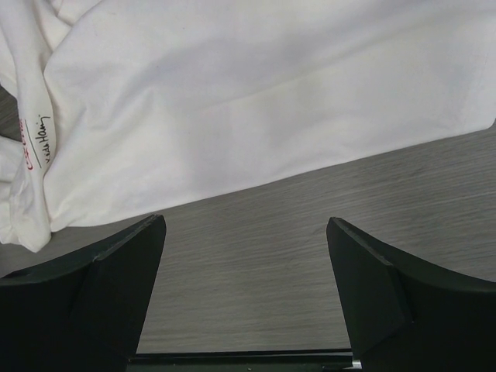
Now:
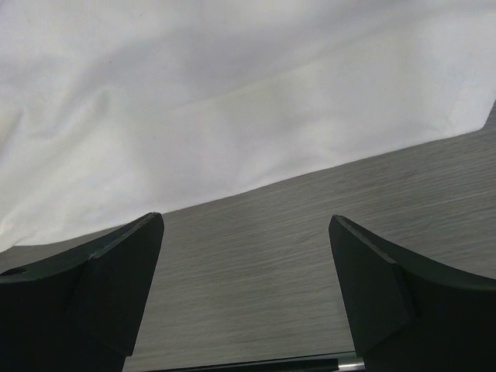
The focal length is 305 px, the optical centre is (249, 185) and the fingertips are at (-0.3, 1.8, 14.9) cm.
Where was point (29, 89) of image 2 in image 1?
[91, 90]
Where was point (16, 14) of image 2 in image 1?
[87, 30]
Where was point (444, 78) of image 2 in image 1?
[453, 78]
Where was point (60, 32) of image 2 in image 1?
[119, 44]
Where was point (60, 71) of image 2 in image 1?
[116, 75]
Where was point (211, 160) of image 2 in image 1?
[237, 153]
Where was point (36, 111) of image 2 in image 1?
[96, 108]
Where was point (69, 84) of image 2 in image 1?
[122, 85]
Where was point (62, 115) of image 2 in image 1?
[115, 112]
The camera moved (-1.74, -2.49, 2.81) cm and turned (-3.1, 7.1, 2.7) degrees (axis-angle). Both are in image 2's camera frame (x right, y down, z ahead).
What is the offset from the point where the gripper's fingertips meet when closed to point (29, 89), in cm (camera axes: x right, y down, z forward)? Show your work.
In image 1: (91, 90)
Lens distortion: small
With the camera's turn undone = (91, 90) rotated by (3.1, -7.1, -2.7) degrees = (30, 72)
Disparity in y = 72 − 89 = -17 px
Pixels from centre = 72 − 185 = -113 px
Depth = (focal length × move down − pixels from centre × move ahead) / disparity = (305 × (-2.49) − (-113) × 2.81) / (-17) = (-759.45 − (-317.53)) / (-17) = -441.92 / (-17) = 26.0 cm
Right of the camera ≈ -19.1 cm
Down from the camera ≈ -8.3 cm
From the fingertips = (right, down, depth) − fingertips = (-19.1, -8.3, 26.0) − (-0.3, 1.8, 14.9) = (-18.8, -10.1, 11.1) cm
Is that point where the fingertips would close? no
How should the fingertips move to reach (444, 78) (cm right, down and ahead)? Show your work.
In image 1: (453, 78)
Lens distortion: small
With the camera's turn undone = (453, 78) rotated by (3.1, -7.1, -2.7) degrees = (401, 59)
Disparity in x = 401 − 444 = -43 px
Pixels from centre = 401 − 249 = 152 px
Depth = (focal length × move right − pixels from centre × move ahead) / disparity = (305 × (-1.74) − 152 × 2.81) / (-43) = (-530.7 − 427.12) / (-43) = -957.82 / (-43) = 22.3 cm
Right of the camera ≈ 14.5 cm
Down from the camera ≈ -8.0 cm
From the fingertips = (right, down, depth) − fingertips = (14.5, -8.0, 22.3) − (-0.3, 1.8, 14.9) = (14.8, -9.8, 7.4) cm
Is that point where the fingertips would close? no
